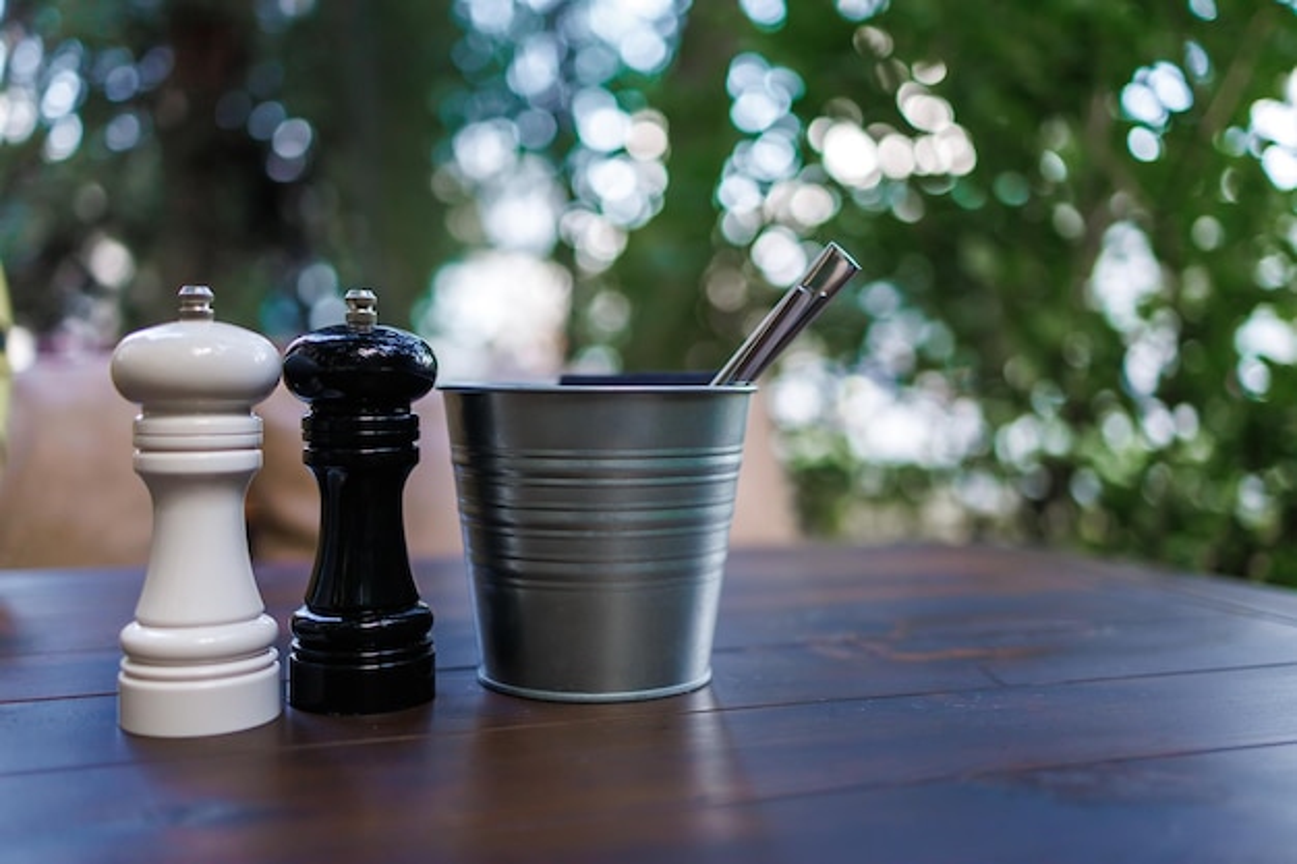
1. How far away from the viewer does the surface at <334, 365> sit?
65.1 centimeters
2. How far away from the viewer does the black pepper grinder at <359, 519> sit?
67.5 centimeters
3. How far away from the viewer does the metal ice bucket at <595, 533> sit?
67.4 centimeters
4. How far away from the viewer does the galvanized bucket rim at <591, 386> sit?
67.3 centimeters
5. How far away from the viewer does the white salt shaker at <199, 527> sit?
64.9 centimeters
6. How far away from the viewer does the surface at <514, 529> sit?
68.3 centimeters
